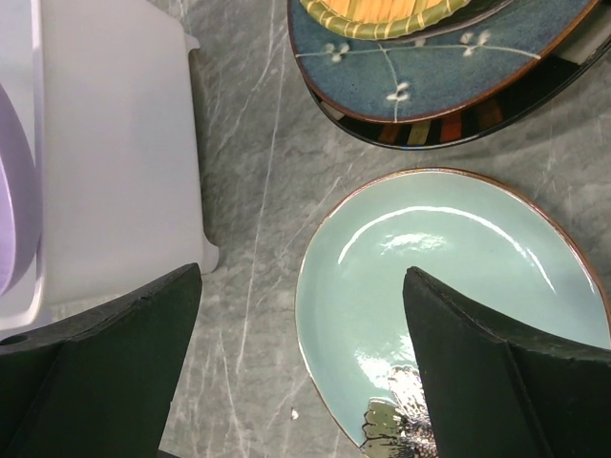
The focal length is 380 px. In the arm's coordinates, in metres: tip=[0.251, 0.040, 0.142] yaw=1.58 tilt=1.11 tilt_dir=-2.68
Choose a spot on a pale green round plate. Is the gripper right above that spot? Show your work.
Pale green round plate: at (452, 223)
Spot straight below the gripper: (437, 264)
Offset right in the image ~ 0.011 m
Offset up in the image ~ 0.027 m
Image right, in the arm's axes = (cos(yaw), sin(yaw)) = (cos(1.58), sin(1.58)) = (-0.009, 1.000)
Image up, in the arm's axes = (-sin(yaw), cos(yaw)) = (-1.000, -0.009)
Move = offset right * image right + offset up * image up = 0.011 * (-0.009, 1.000) + 0.027 * (-1.000, -0.009) = (-0.027, 0.011) m
New position = tip + move = (0.251, 0.040) + (-0.027, 0.011) = (0.224, 0.051) m
Distance to move = sqrt((-0.027)**2 + 0.011**2) = 0.029 m
Lined up (within 0.02 m)? 0.029 >= 0.02, so no
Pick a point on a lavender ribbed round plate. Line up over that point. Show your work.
Lavender ribbed round plate: at (20, 183)
Spot straight below the gripper: (437, 264)
Offset right in the image ~ -0.164 m
Offset up in the image ~ 0.048 m
Image right, in the arm's axes = (cos(yaw), sin(yaw)) = (cos(1.58), sin(1.58)) = (-0.009, 1.000)
Image up, in the arm's axes = (-sin(yaw), cos(yaw)) = (-1.000, -0.009)
Move = offset right * image right + offset up * image up = -0.164 * (-0.009, 1.000) + 0.048 * (-1.000, -0.009) = (-0.047, -0.164) m
New position = tip + move = (0.251, 0.040) + (-0.047, -0.164) = (0.204, -0.124) m
Distance to move = sqrt((-0.047)**2 + (-0.164)**2) = 0.171 m
Lined up already (within 0.02 m)? 0.171 >= 0.02, so no
